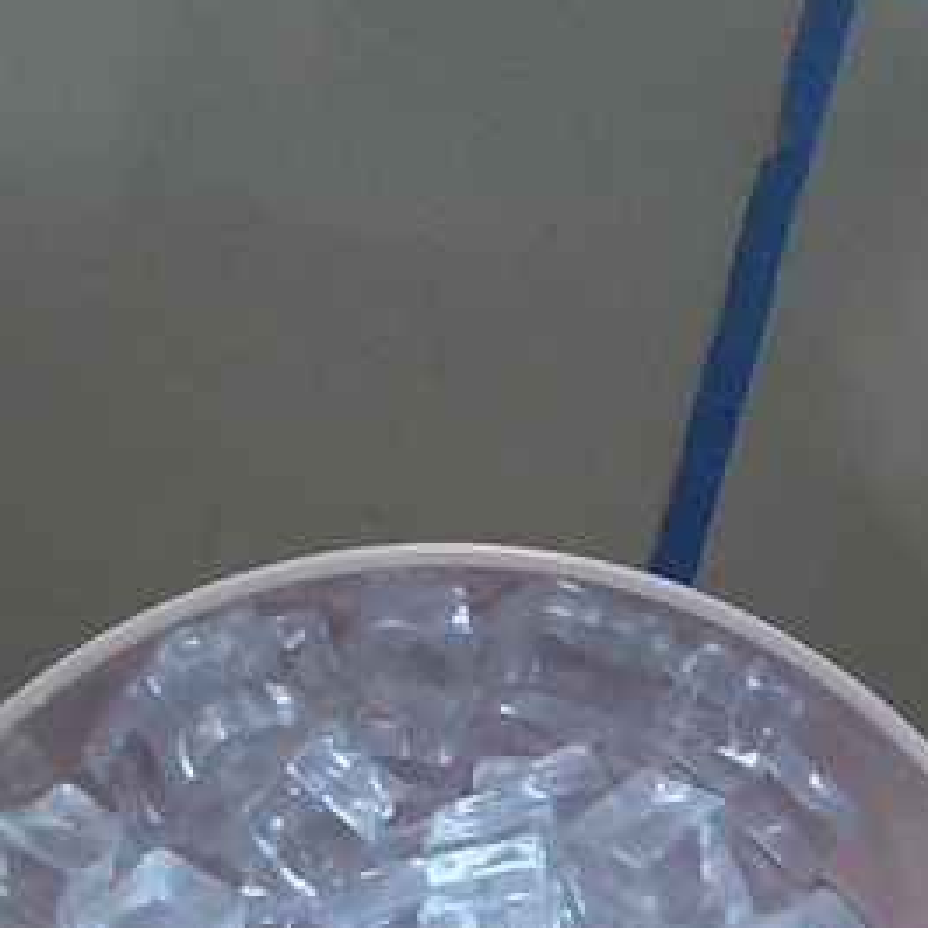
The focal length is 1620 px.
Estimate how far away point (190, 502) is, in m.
0.34
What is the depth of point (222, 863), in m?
0.28
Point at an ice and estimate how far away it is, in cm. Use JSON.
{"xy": [656, 870], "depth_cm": 27.1}
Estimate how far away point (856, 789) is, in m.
0.28
